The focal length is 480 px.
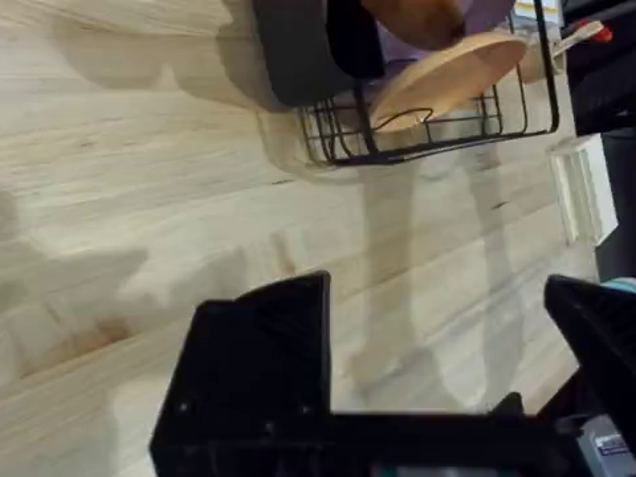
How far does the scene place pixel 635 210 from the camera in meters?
1.743

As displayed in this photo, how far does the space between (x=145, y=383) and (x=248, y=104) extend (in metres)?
0.260

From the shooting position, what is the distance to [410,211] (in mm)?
598

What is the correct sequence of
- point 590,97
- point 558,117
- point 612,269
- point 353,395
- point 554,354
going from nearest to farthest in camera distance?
point 353,395 < point 558,117 < point 554,354 < point 612,269 < point 590,97

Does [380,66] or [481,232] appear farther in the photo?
[481,232]

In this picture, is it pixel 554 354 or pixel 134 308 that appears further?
pixel 554 354

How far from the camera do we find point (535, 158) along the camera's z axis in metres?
0.831

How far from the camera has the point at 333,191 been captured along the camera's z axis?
1.698 feet

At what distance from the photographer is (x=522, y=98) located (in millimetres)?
805

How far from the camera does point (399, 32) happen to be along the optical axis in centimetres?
29.5

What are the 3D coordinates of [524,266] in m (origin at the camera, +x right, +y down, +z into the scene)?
(0.338, 0.047, 0.780)

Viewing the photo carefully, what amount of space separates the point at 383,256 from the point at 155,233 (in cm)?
27.0

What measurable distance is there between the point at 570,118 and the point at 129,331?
3.041 feet

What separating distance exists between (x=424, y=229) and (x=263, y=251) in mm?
249

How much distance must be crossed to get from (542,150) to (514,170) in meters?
0.114

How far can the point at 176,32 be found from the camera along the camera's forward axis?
0.415m

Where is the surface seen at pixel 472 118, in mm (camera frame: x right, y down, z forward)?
(226, -175, 701)

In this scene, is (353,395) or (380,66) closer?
(380,66)

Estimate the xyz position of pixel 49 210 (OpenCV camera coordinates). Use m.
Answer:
(-0.187, -0.020, 0.343)

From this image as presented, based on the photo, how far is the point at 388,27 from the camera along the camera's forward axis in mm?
303

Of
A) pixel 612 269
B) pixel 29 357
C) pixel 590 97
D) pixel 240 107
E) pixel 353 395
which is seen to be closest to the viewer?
pixel 29 357

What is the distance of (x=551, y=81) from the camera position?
669 mm

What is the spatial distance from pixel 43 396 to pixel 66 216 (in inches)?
4.91
